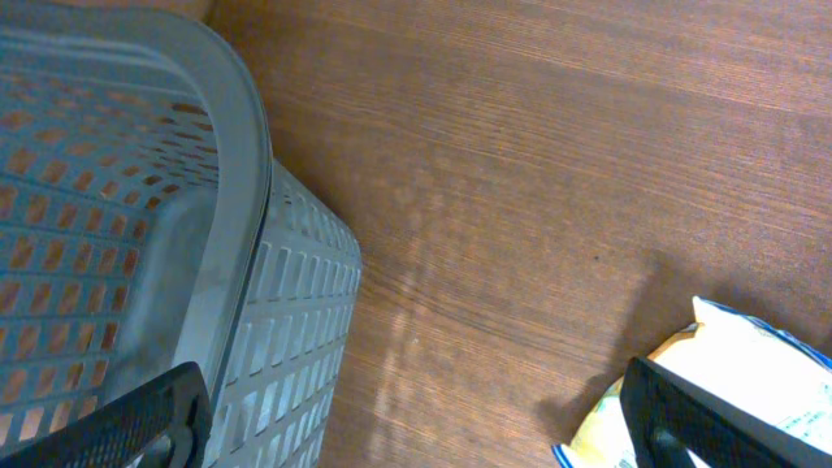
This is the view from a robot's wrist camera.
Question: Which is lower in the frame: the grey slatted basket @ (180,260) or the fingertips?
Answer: the fingertips

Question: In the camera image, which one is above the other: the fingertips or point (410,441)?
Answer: the fingertips

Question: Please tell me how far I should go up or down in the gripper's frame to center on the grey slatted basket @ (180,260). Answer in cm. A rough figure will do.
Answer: 14 down

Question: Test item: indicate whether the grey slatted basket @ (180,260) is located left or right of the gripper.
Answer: left

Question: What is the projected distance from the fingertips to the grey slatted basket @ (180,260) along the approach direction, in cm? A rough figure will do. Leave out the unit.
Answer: 30

